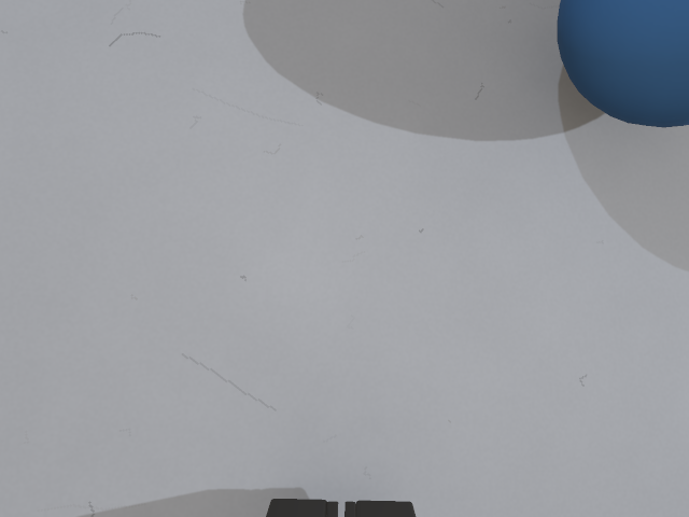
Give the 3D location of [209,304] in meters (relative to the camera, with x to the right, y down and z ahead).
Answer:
(-0.024, 0.008, 0.088)

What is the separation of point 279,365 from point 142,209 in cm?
3.6

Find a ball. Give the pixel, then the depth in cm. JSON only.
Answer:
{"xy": [629, 57], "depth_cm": 8.0}

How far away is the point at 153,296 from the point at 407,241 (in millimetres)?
46

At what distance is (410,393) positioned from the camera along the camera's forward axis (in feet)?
0.299

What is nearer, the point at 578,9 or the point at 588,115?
the point at 578,9

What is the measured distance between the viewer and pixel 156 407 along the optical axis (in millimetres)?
84

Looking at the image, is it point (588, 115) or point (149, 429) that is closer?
point (149, 429)

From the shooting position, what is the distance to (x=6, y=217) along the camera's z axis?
8.5cm

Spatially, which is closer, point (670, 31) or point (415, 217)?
point (670, 31)

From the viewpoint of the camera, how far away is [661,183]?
0.105 metres

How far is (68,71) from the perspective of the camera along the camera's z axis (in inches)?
3.53

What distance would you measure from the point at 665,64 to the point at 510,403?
0.203ft

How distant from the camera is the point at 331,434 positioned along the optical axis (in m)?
0.088

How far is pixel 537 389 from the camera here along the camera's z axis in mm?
95

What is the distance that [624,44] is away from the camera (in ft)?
0.259

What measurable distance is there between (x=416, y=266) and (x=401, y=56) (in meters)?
0.042

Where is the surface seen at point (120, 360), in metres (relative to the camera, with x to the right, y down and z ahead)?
(-0.037, 0.017, 0.084)
